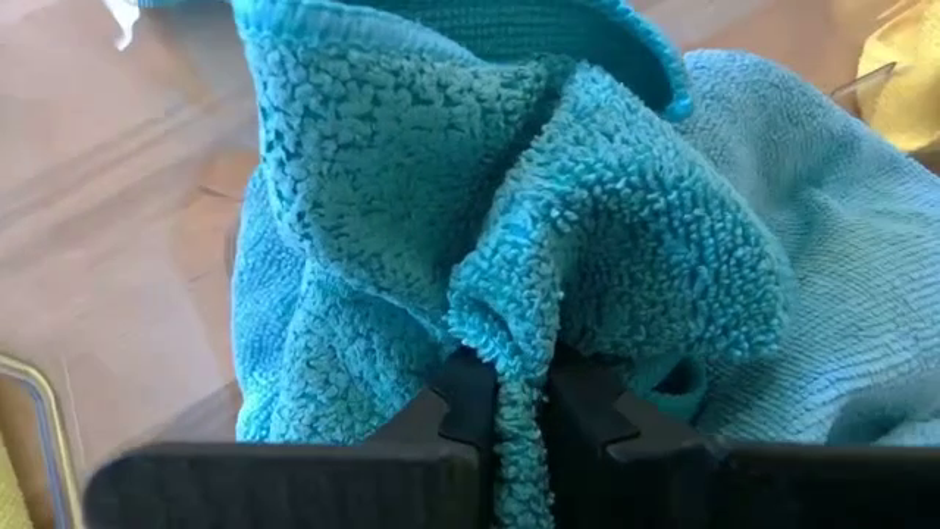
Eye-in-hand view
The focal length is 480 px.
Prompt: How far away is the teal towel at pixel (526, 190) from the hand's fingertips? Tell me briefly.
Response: The teal towel at pixel (526, 190) is located 4.2 centimeters from the end effector's fingertips.

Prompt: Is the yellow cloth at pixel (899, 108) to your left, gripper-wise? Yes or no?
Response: No.

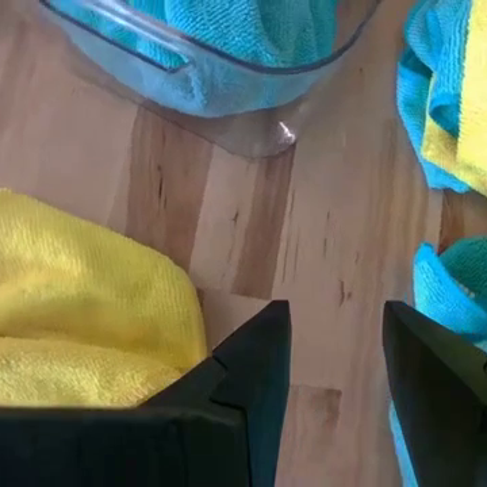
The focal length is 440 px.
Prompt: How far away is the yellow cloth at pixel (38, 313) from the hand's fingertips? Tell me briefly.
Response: The yellow cloth at pixel (38, 313) is located 15.1 centimeters from the end effector's fingertips.

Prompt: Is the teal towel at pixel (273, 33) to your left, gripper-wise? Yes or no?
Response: Yes.

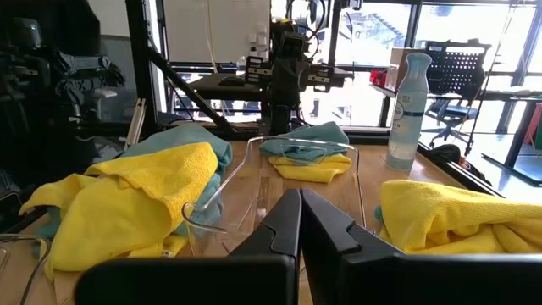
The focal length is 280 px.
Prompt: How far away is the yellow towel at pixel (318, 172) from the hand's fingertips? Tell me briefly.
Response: The yellow towel at pixel (318, 172) is located 43.5 centimeters from the end effector's fingertips.

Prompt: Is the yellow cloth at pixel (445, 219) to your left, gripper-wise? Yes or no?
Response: No.

